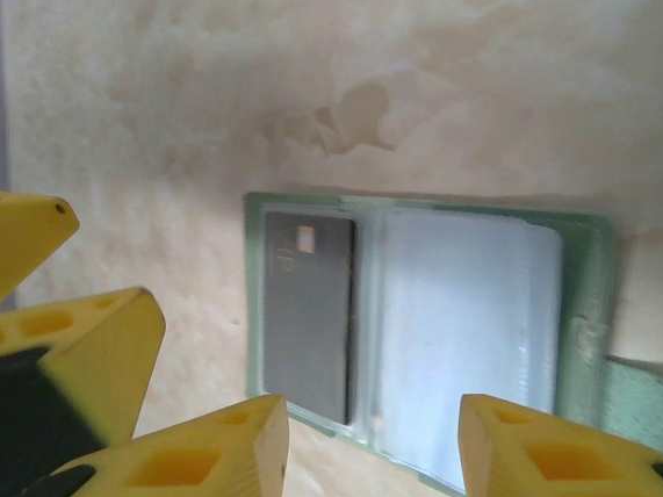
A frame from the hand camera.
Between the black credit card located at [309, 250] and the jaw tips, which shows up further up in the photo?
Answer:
the black credit card located at [309, 250]
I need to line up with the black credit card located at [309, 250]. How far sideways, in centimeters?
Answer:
2.6 centimeters left
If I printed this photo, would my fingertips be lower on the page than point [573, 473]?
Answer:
no
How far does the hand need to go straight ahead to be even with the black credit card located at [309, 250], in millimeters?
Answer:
108 millimeters
